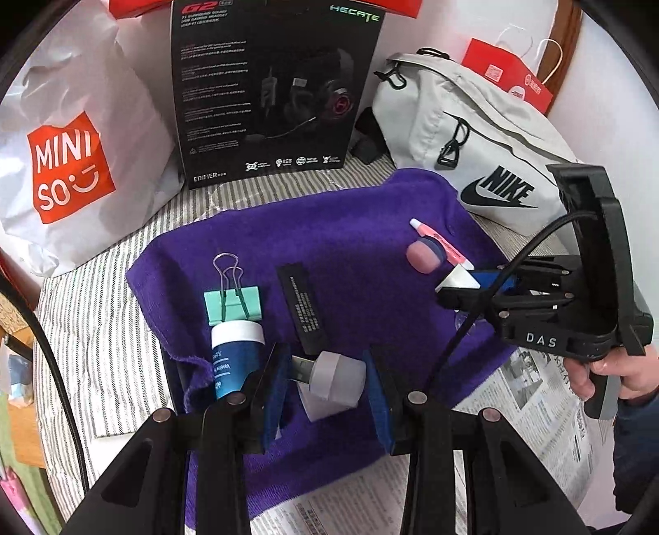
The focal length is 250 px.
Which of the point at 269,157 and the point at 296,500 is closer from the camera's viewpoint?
the point at 296,500

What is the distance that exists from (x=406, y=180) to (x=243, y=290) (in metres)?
0.23

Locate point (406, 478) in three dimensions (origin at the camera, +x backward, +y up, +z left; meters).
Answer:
(-0.140, -0.143, -0.060)

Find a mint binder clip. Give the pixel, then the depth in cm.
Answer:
[232, 307], 17.6 cm

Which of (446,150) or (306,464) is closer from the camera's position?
(306,464)

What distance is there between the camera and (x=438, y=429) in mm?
61

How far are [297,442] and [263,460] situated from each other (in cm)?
2.6

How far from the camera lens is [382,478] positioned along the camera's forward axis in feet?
0.46

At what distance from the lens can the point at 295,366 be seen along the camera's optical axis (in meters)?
0.12

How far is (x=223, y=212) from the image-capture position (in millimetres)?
198

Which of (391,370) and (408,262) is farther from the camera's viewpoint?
(408,262)

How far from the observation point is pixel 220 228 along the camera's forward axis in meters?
0.19

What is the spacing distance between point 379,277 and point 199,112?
0.24 meters

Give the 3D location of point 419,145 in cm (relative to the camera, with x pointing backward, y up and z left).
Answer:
(-26.5, 17.5, -11.8)

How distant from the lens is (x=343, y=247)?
238 mm

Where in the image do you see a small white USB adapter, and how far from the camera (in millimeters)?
[336, 380], 102 millimeters

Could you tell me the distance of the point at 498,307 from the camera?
0.436 feet

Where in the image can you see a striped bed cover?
[103,329]

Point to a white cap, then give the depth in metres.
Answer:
(237, 333), 0.145 metres

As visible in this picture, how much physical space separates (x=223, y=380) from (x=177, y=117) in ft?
0.79

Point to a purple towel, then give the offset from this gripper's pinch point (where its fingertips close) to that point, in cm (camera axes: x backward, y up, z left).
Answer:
(350, 214), offset (-11.6, 10.6, -2.5)

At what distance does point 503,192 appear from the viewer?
272 mm
